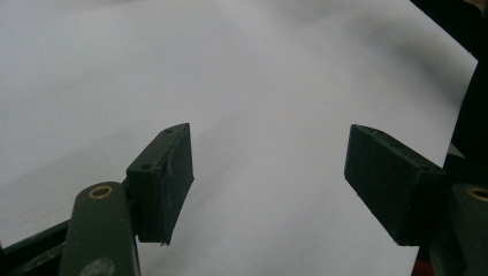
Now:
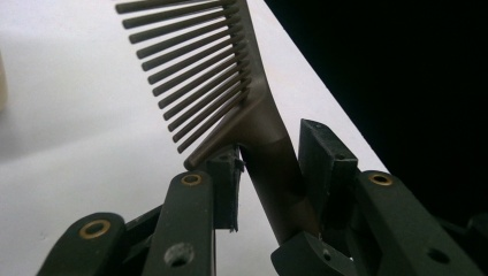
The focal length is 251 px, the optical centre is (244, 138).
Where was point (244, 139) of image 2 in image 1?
moved
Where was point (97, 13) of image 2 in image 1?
out of view
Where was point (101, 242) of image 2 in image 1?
on the gripper
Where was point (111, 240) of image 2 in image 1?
on the gripper
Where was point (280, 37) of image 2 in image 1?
out of view
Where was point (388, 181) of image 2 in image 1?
on the gripper
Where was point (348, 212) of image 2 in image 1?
on the gripper
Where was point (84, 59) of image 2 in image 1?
out of view
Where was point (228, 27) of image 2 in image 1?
out of view
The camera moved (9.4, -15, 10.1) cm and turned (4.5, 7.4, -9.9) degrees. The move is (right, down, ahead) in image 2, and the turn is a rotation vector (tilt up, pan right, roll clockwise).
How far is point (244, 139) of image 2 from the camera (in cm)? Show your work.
Same point in image 1: it moved, so can't triangulate
Estimated depth: about 9.8 cm
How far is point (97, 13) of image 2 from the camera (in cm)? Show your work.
Same point in image 1: out of view, so can't triangulate
Estimated depth: about 23.4 cm
